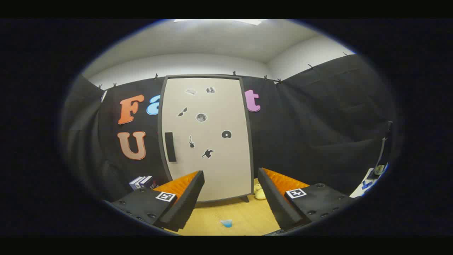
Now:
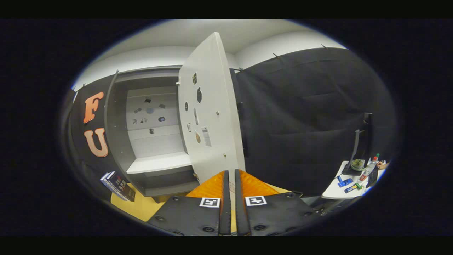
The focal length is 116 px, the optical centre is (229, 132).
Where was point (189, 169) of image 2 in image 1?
hidden
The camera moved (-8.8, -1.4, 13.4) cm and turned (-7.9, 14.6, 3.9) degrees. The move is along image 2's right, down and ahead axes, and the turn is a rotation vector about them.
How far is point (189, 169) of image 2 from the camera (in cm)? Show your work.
Match in image 1: hidden, so can't triangulate
Depth ≈ 87.0 cm
